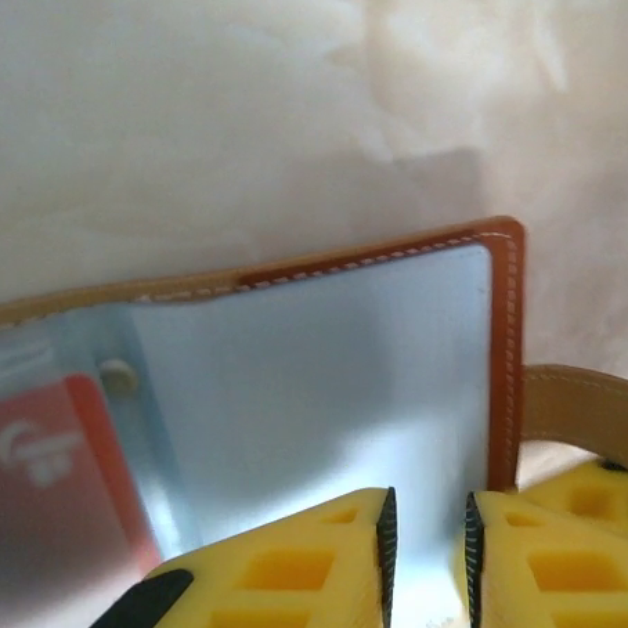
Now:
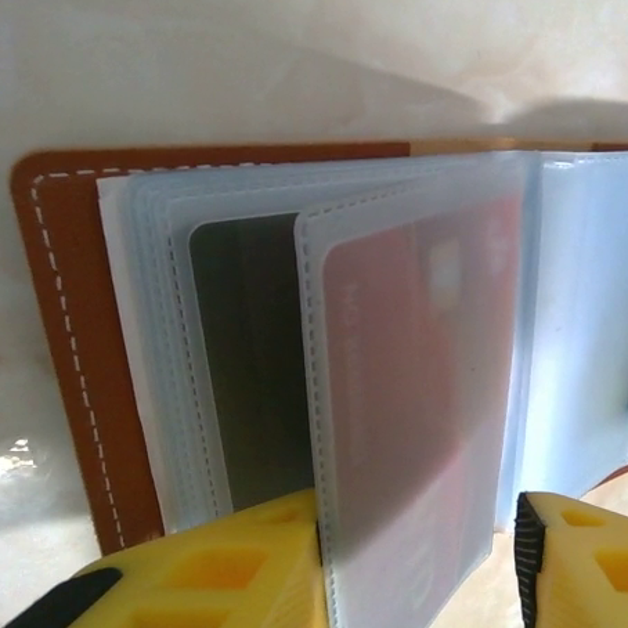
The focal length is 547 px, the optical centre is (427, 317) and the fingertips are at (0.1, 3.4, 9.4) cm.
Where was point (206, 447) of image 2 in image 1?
out of view
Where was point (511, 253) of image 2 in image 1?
[90, 444]
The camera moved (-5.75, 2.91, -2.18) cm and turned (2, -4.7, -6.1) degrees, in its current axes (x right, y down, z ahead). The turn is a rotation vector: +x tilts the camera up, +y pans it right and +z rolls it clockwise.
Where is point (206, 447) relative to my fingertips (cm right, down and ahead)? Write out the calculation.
In image 1: out of view, so can't triangulate
Estimated depth: about 8.4 cm
Right of the camera = (x - centre x) * depth / focal length = (206 - 427) * 8.4 / 547 = -3.4 cm
Down from the camera = (y - centre y) * depth / focal length = (447 - 317) * 8.4 / 547 = 2.0 cm
From the fingertips = (right, down, depth) - fingertips = (-3.4, 2.0, 8.4) - (0.1, 3.4, 9.4) = (-3.5, -1.4, -1.0) cm
Between the fingers? maybe
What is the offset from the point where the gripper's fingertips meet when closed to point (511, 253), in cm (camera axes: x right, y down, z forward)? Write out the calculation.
In image 1: (90, 444)
Lens distortion: small
Without the rotation = (90, 444) rotated by (-2, 4.7, 6.1) degrees = (135, 425)
Shift in x = 135 - 511 = -376 px
Pixels from centre = 135 - 427 = -292 px
Depth = (focal length * move right - pixels from centre * move ahead) / shift = (547 * (-5.75) - (-292) * (-2.18)) / (-376) = (-3145.25 - 636.56) / (-376) = -3781.81 / (-376) = 10.1 cm
Right of the camera = (x - centre x) * depth / focal length = (511 - 427) * 10.1 / 547 = 1.6 cm
Down from the camera = (y - centre y) * depth / focal length = (253 - 317) * 10.1 / 547 = -1.2 cm
From the fingertips = (right, down, depth) - fingertips = (1.6, -1.2, 10.1) - (0.1, 3.4, 9.4) = (1.5, -4.6, 0.7) cm
Between the fingers? no
